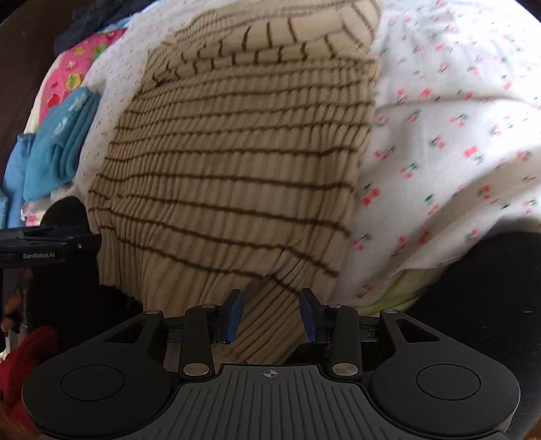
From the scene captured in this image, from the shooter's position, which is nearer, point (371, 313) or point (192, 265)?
point (371, 313)

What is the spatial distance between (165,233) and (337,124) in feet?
0.603

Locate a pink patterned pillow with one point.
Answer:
[73, 69]

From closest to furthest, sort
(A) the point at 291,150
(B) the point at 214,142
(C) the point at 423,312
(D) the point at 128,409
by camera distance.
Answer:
(D) the point at 128,409 < (C) the point at 423,312 < (A) the point at 291,150 < (B) the point at 214,142

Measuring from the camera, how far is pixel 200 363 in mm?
57

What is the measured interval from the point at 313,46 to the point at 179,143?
189mm

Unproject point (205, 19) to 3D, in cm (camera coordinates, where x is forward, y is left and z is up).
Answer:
(33.1, 11.4, 35.2)

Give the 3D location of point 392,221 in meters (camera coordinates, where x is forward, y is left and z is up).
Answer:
(0.165, -0.086, 0.000)

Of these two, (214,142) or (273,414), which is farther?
(214,142)

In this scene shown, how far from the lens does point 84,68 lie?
1.721 feet

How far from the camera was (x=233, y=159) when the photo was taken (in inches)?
8.80

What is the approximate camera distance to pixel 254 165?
0.214m

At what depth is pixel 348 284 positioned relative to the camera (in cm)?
17.3

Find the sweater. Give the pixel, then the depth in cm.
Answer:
(236,161), 22.1 cm

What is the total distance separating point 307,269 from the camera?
18.1cm

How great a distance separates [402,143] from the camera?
0.175 metres

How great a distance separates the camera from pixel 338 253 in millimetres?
176

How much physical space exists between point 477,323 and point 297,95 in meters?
0.245

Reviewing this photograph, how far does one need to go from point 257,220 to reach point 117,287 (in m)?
0.185
